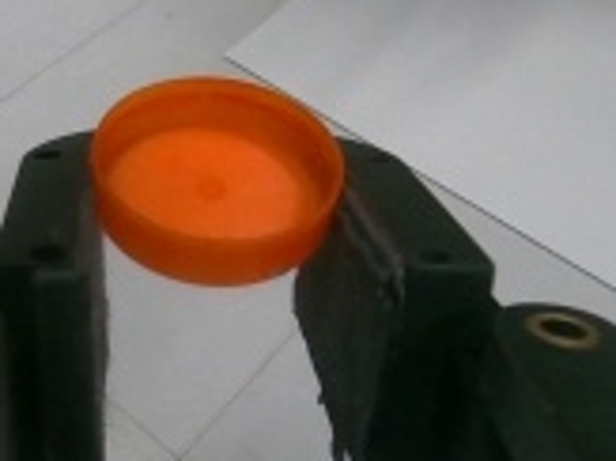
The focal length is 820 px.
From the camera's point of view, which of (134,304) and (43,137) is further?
(43,137)

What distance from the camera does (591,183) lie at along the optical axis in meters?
0.22

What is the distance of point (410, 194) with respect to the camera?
10.3 centimetres

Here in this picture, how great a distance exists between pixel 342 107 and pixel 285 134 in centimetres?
10.6

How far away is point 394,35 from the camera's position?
0.772 ft

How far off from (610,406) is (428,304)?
0.065ft

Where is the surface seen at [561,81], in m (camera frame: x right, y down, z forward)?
(0.065, -0.039, 0.236)

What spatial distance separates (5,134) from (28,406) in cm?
12.4

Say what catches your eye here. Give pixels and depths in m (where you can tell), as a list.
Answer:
- sheet (595,153): 0.222 m
- cap (217,183)

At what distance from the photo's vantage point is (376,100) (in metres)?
0.22

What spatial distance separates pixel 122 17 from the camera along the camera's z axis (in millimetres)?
221

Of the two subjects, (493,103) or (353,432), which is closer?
(353,432)

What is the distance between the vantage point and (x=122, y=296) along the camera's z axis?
0.17m

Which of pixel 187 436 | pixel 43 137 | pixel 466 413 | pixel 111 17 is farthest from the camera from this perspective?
pixel 111 17

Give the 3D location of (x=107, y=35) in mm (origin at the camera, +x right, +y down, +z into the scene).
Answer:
(-54, -52, 215)

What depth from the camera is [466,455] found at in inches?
3.44

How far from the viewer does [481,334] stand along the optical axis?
0.292 feet
